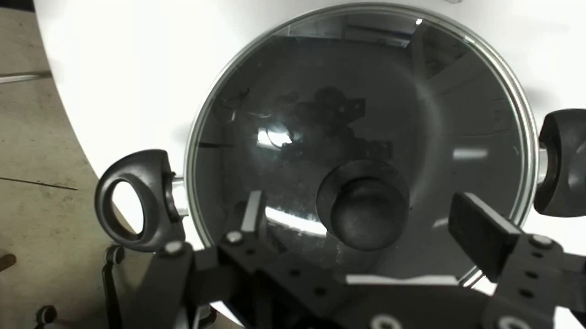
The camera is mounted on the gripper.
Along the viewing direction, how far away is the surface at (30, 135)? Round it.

107cm

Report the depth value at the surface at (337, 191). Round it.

20cm

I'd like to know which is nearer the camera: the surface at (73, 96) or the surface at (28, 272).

The surface at (73, 96)

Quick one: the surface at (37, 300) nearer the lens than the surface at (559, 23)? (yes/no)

No

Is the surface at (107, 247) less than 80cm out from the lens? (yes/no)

No

